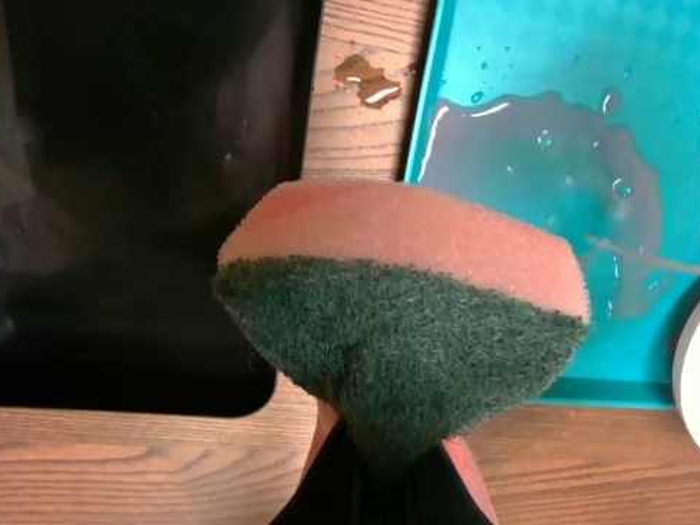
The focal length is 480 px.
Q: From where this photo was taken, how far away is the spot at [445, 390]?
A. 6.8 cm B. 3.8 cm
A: A
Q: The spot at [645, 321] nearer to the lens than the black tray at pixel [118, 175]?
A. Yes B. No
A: B
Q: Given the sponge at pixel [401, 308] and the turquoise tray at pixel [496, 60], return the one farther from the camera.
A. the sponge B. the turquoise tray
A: B
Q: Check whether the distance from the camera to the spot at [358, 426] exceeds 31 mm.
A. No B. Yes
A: B
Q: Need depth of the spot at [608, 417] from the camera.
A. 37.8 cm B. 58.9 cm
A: A
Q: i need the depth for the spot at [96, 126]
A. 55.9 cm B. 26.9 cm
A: B
